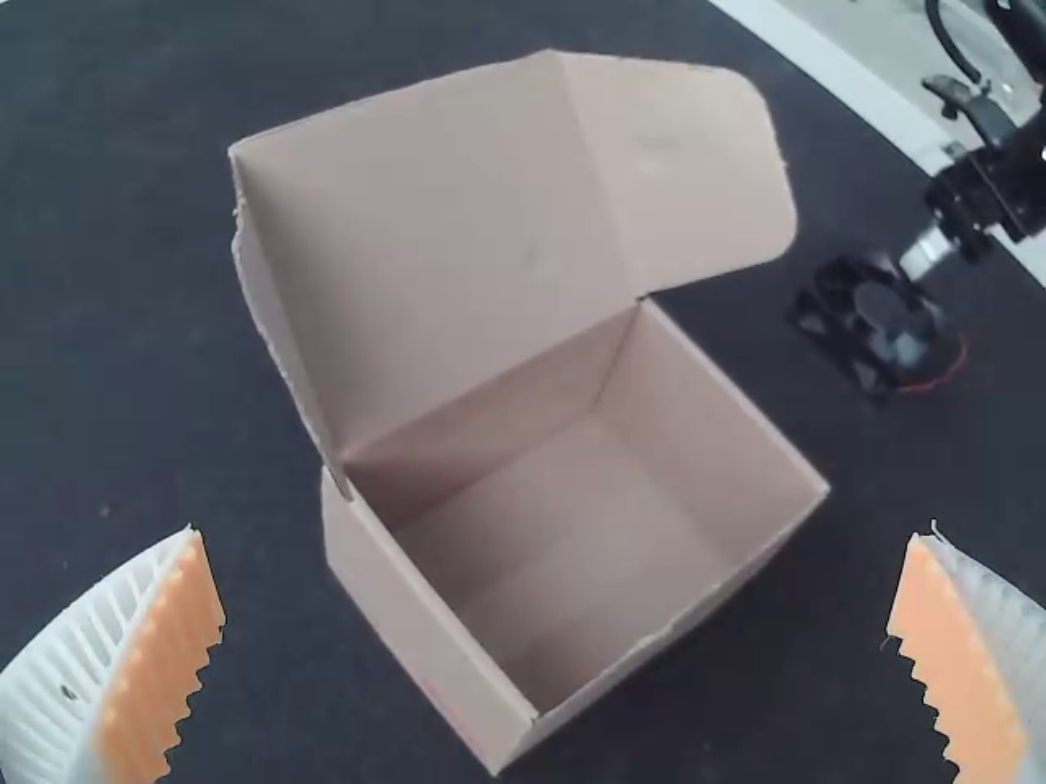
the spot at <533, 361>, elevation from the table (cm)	9
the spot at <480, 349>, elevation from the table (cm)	10
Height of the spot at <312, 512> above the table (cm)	0
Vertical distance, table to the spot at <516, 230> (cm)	13
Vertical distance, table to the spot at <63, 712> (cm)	28
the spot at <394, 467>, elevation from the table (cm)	6
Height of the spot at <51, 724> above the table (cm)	28
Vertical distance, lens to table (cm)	38
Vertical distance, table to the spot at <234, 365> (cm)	0
